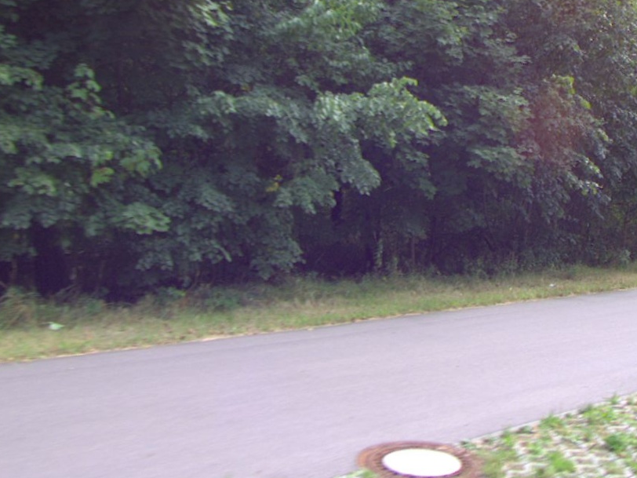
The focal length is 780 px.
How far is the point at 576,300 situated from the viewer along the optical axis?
458 inches

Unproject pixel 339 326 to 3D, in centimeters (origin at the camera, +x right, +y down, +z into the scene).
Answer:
(24, 95, 885)

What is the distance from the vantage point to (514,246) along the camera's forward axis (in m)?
16.6

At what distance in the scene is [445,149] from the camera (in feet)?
44.9

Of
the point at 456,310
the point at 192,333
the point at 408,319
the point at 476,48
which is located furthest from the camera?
the point at 476,48

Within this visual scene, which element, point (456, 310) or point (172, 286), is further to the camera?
point (172, 286)

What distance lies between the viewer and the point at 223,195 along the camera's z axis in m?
10.2

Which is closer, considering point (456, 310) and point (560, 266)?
point (456, 310)

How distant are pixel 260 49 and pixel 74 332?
6.15 metres

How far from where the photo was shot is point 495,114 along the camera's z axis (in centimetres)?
1248

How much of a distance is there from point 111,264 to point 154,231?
4.57 feet

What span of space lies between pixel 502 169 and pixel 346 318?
4679 millimetres

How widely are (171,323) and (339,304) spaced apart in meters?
2.52

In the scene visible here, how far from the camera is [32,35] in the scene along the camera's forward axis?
9702 millimetres

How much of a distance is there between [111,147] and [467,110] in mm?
5923

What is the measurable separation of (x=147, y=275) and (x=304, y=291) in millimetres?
2201

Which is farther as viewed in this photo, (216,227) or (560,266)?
(560,266)

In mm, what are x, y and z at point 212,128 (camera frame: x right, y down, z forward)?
(-1421, -1440, 10486)

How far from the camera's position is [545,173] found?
15.6 metres

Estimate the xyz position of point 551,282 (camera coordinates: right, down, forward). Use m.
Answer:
(4.00, 0.72, 13.29)

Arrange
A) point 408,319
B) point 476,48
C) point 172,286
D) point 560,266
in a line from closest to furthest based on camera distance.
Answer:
1. point 408,319
2. point 172,286
3. point 476,48
4. point 560,266

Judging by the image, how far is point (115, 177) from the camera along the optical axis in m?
9.75

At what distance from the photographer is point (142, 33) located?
33.9 ft
